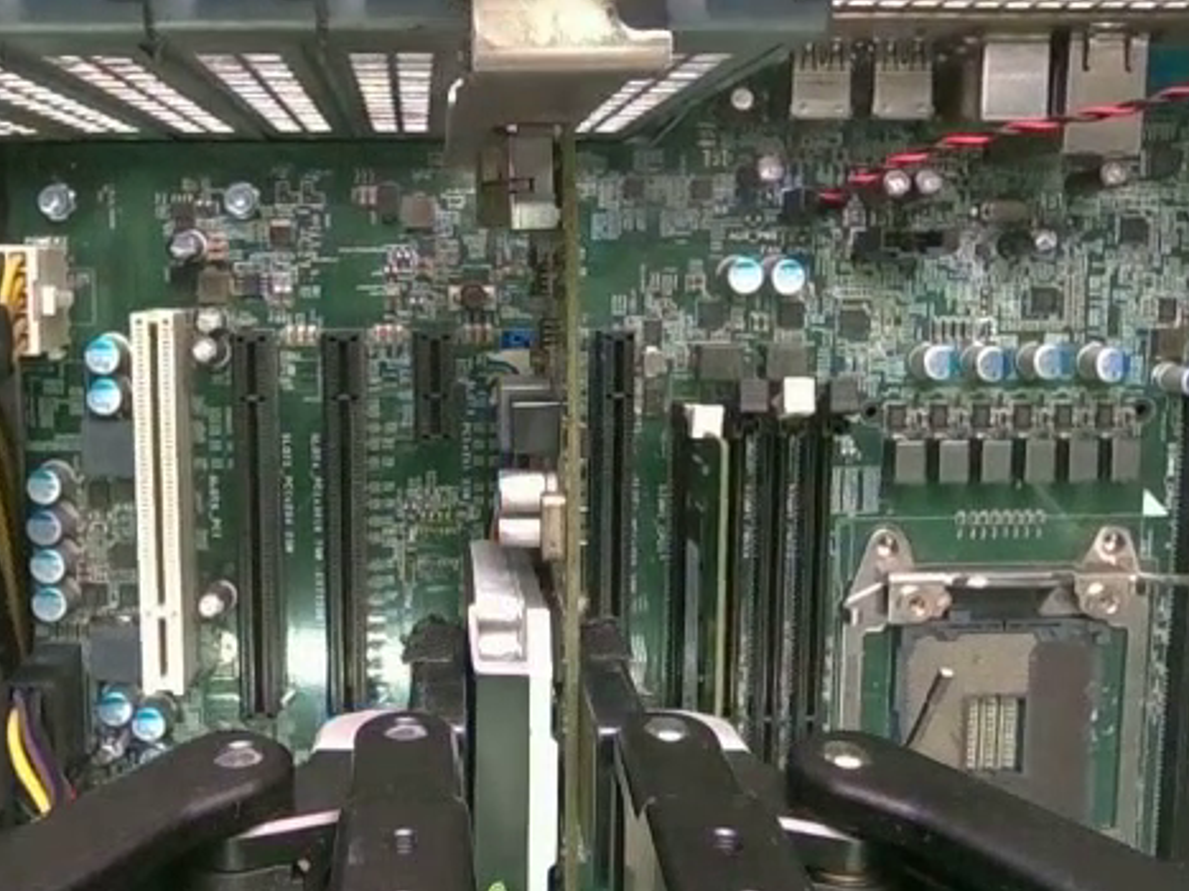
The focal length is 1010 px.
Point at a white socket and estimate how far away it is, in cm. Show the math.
Pixel: (166, 490)
Edges: (161, 309), (167, 690)
Span in the image = sqrt((167 - 161)**2 + (690 - 309)**2) = 381 px
Physical span ~ 8.6 cm
Distance from the camera = focal length * physical span / span in the image = 1010 * 8.6 / 381 = 22.8 cm
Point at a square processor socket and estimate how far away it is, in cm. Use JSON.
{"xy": [994, 683], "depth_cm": 24.1}
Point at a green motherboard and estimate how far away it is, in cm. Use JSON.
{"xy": [385, 232], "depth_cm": 23.0}
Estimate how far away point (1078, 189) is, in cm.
23.3
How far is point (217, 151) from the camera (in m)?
0.227
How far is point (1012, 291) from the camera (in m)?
0.235
